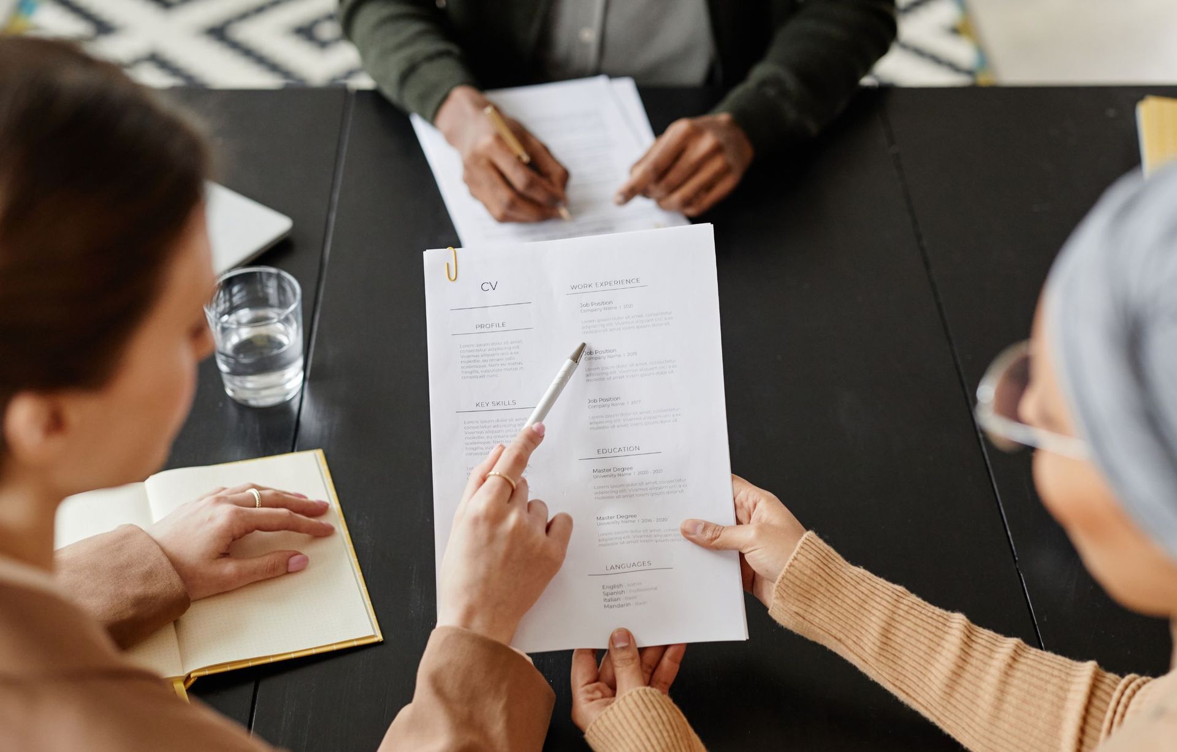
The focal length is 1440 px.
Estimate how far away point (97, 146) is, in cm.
75.8
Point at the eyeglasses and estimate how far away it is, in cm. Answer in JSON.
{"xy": [1006, 404], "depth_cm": 80.6}
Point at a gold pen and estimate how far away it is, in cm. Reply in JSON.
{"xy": [515, 147], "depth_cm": 130.0}
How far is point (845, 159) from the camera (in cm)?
138.7
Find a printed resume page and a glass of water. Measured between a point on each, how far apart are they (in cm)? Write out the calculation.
Printed resume page: pixel (598, 422), depth ≈ 103.4 cm
Glass of water: pixel (258, 334), depth ≈ 118.8 cm
Gap in the image plane ≈ 28.9 cm
Depth gap = 118.8 - 103.4 = 15.4 cm
Total distance = √(gap in the image plane² + depth gap²) = √(28.9² + 15.4²) = 32.7 cm
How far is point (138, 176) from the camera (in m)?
0.776
